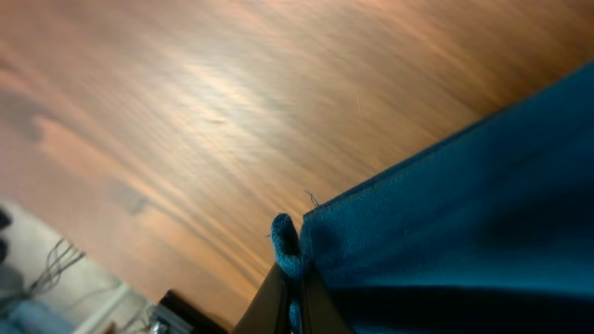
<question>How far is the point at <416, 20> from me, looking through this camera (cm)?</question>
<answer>14.4 cm</answer>
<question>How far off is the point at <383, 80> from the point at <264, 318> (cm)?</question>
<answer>13.8 cm</answer>
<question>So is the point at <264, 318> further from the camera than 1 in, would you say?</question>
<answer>yes</answer>
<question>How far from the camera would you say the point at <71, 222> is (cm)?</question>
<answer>35.1 cm</answer>
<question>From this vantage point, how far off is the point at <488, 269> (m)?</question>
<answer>0.161 m</answer>
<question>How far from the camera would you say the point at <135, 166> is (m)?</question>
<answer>0.263 m</answer>
